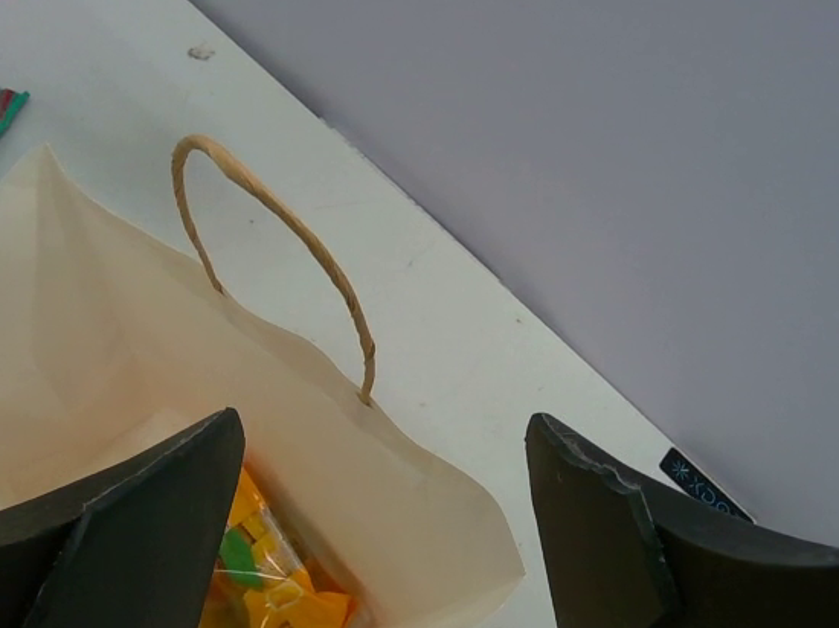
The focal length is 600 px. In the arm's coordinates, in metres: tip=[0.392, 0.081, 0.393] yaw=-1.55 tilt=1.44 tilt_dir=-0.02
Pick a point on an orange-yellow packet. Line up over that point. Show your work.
Orange-yellow packet: at (264, 619)
Going straight down, the gripper lands at: (280, 615)
Error right in the image: about -0.010 m
Error up in the image: about -0.004 m
Image right, in the arm's axes = (cos(yaw), sin(yaw)) = (cos(-1.55), sin(-1.55)) = (0.021, -1.000)
Image up, in the arm's axes = (-sin(yaw), cos(yaw)) = (1.000, 0.021)
Move = error right * image right + error up * image up = -0.010 * (0.021, -1.000) + (-0.004) * (1.000, 0.021) = (-0.004, 0.010) m
New position = tip + move = (0.392, 0.081) + (-0.004, 0.010) = (0.388, 0.091) m
Distance to move = sqrt((-0.004)^2 + 0.010^2) = 0.011 m
Already lined up (within 0.02 m)? 0.011 < 0.02, so yes
